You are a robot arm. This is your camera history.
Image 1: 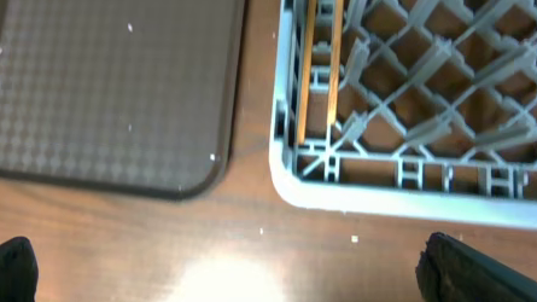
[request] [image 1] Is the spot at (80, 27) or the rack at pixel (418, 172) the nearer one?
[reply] rack at pixel (418, 172)
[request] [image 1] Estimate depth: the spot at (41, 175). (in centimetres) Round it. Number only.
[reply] 39
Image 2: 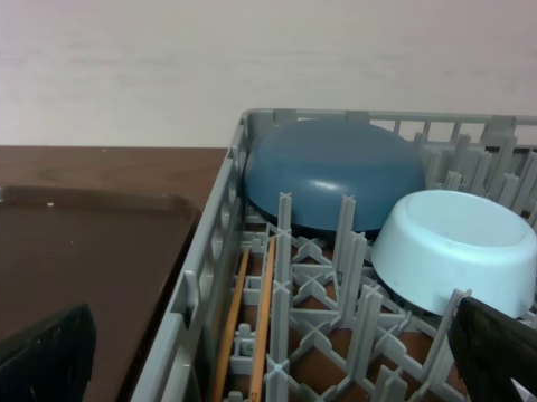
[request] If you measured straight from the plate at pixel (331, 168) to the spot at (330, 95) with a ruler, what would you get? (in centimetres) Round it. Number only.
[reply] 28
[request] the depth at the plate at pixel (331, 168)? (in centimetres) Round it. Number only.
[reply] 33
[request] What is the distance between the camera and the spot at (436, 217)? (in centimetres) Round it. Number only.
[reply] 27
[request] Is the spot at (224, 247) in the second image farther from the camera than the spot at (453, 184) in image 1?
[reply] no
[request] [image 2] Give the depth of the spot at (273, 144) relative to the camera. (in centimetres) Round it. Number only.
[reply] 38
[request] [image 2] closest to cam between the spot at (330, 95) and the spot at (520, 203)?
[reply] spot at (520, 203)
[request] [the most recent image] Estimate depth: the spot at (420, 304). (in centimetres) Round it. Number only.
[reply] 25
